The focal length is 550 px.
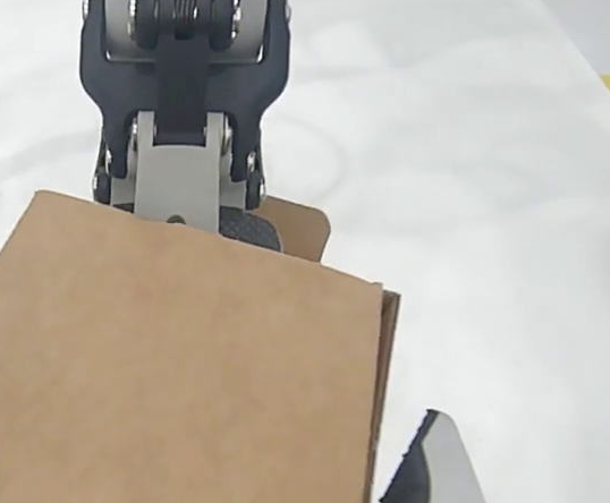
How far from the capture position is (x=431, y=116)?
13.63 inches

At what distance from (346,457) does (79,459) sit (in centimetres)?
4.7

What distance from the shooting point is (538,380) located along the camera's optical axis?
23.4 centimetres

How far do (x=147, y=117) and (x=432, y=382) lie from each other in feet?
0.477

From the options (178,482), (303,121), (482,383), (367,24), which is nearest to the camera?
(178,482)

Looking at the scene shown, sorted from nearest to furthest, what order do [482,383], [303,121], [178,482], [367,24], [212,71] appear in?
[178,482] → [212,71] → [482,383] → [303,121] → [367,24]

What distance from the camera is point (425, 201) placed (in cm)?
29.3

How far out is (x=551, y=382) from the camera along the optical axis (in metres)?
0.235

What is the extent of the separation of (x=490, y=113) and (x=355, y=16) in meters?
0.111

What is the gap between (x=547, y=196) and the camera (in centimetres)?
32.0

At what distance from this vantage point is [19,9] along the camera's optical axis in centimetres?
32.4

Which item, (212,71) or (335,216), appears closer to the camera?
(212,71)

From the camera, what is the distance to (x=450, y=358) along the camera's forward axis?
22.9cm

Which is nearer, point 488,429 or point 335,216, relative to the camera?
point 488,429

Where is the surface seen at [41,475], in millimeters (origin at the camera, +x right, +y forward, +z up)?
(-42, 77, -35)

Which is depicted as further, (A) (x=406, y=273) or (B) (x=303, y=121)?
(B) (x=303, y=121)

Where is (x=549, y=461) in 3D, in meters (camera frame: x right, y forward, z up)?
(0.086, 0.208, -0.074)

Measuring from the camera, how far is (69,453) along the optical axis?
8.2cm

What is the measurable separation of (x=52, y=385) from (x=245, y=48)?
0.088m

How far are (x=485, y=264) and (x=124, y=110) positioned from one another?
0.617 feet

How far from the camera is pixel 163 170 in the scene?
0.126 meters

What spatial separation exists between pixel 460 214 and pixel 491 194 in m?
0.026

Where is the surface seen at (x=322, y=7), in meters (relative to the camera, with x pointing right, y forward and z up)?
(0.008, 0.406, 0.154)
